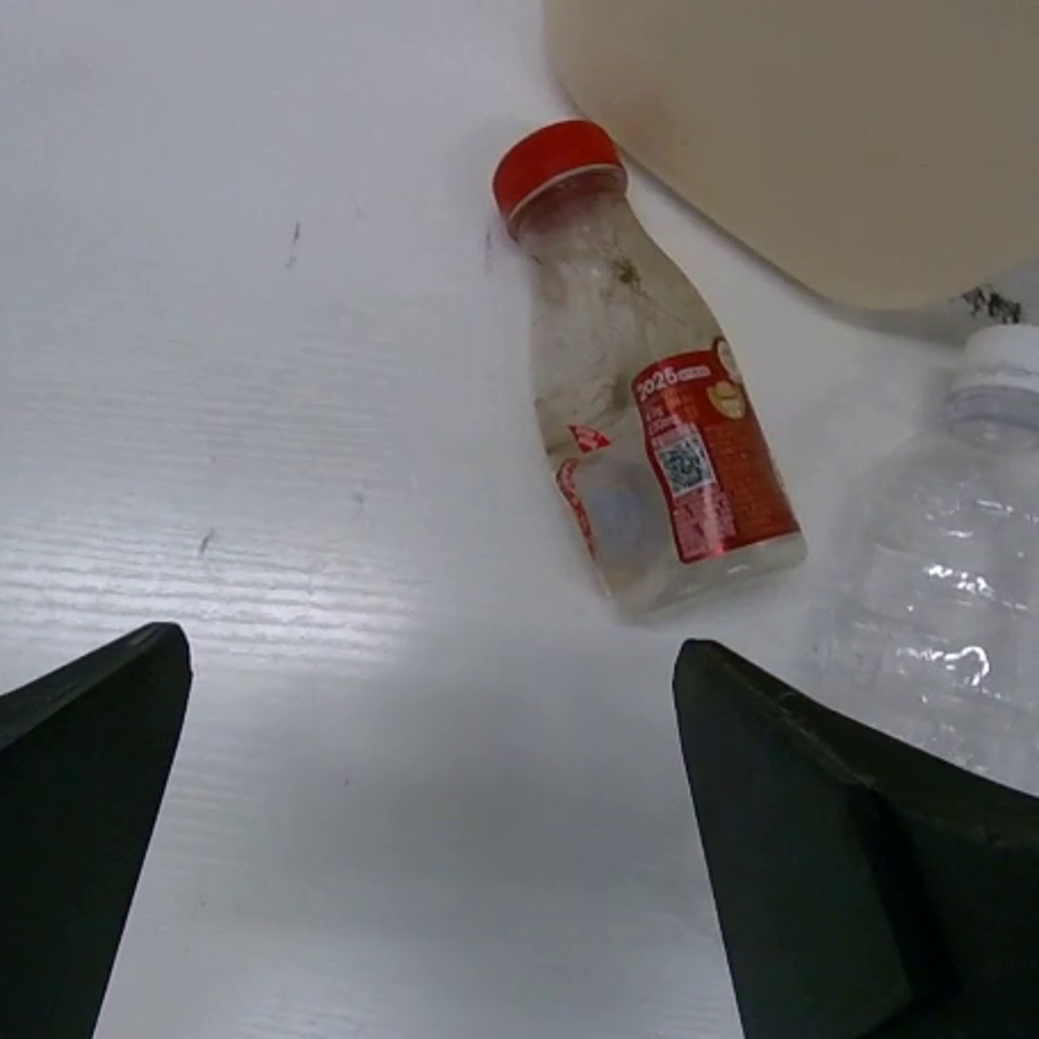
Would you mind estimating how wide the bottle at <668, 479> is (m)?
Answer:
0.057 metres
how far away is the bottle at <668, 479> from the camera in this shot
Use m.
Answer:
0.242 metres
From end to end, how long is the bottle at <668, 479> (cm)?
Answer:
14.4 centimetres
